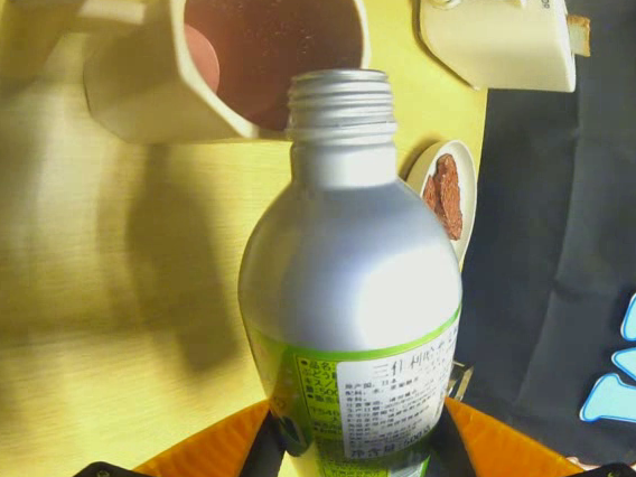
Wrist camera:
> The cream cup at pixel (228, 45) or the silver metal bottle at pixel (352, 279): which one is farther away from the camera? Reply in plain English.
The cream cup, by depth.
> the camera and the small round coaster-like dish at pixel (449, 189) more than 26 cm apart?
yes
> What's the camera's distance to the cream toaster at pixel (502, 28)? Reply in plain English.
It's about 28 cm away.
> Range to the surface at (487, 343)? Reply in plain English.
The depth is 62 cm.
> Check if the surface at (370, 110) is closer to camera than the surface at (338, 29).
yes
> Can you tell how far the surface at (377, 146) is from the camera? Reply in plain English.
Approximately 8 cm.
